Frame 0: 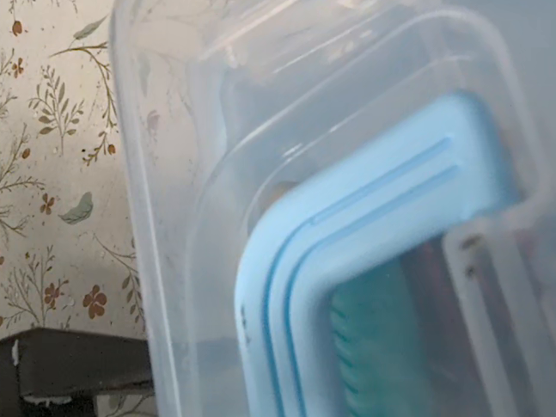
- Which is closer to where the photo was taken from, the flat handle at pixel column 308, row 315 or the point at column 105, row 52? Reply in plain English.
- The closer one is the flat handle at pixel column 308, row 315.
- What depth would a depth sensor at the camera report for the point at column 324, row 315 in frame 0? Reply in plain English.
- About 10.4 cm from the camera.
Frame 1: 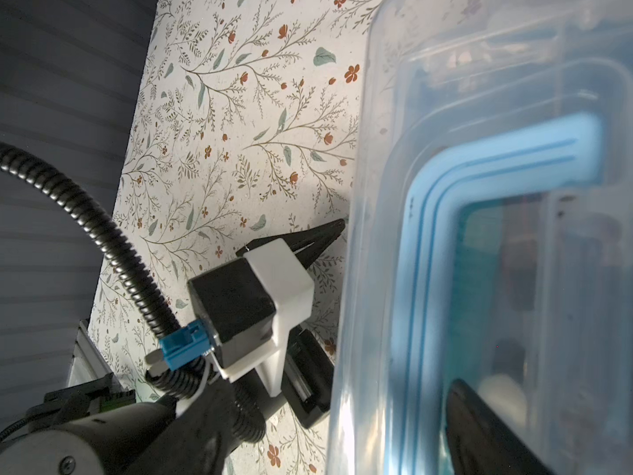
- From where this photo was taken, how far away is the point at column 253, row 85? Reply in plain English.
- Approximately 36.7 cm.
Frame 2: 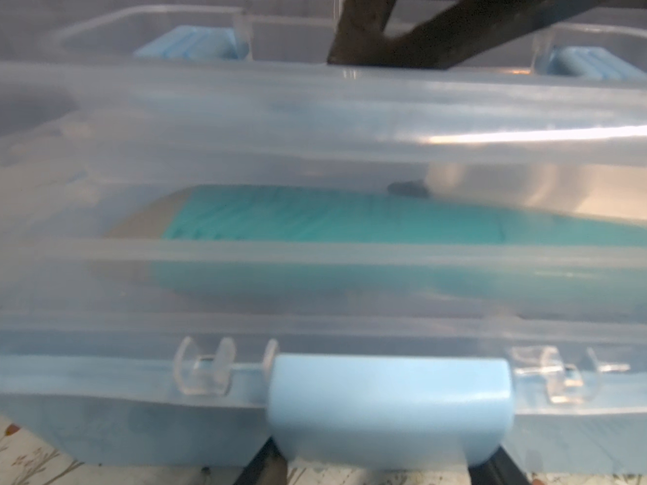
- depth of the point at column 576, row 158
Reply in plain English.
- The depth is 6.0 cm.
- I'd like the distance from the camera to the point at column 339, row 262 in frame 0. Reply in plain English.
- 10.0 cm from the camera.
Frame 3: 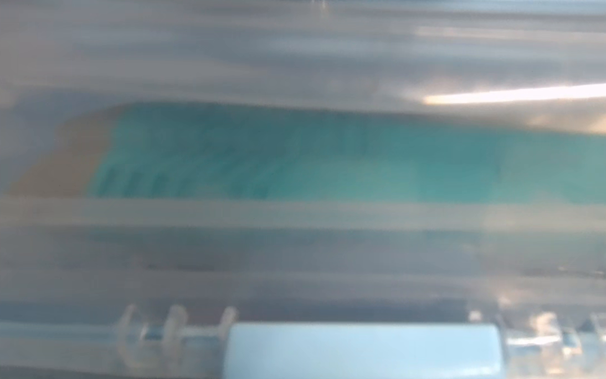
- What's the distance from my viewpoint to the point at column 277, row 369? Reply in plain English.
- Looks like 6.4 cm.
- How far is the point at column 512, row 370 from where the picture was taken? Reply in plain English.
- 6.5 cm from the camera.
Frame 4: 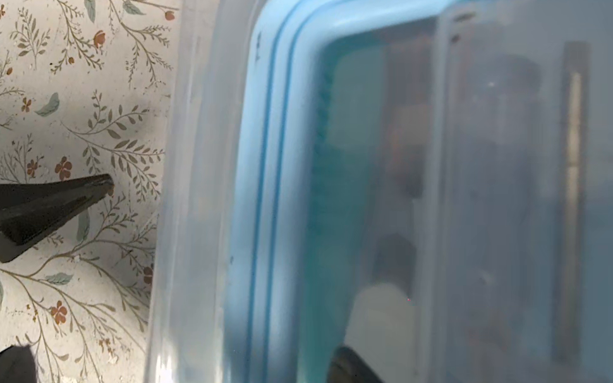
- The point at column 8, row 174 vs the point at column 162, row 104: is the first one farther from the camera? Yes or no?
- yes
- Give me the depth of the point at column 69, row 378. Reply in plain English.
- About 27.7 cm.
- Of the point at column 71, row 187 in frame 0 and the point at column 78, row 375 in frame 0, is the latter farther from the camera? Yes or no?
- no
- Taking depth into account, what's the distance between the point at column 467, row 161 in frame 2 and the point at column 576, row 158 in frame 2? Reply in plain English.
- I'd say 2.3 cm.
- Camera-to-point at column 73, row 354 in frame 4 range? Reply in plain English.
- I'd estimate 27.6 cm.
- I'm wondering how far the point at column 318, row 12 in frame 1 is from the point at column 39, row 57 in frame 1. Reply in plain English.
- About 51.6 cm.
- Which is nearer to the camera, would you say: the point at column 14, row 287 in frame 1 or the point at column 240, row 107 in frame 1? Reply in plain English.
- I'd say the point at column 240, row 107 in frame 1.
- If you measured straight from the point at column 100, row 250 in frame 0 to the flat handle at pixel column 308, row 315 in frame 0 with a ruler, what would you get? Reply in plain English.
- About 22.6 cm, straight-line.
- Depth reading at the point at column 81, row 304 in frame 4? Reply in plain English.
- Looks like 27.4 cm.
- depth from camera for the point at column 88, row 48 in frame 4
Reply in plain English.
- About 27.2 cm.
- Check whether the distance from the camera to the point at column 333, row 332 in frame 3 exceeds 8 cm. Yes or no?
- no
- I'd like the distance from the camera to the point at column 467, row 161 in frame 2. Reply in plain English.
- I'd estimate 6.3 cm.
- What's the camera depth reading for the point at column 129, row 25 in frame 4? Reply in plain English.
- 26.2 cm or so.
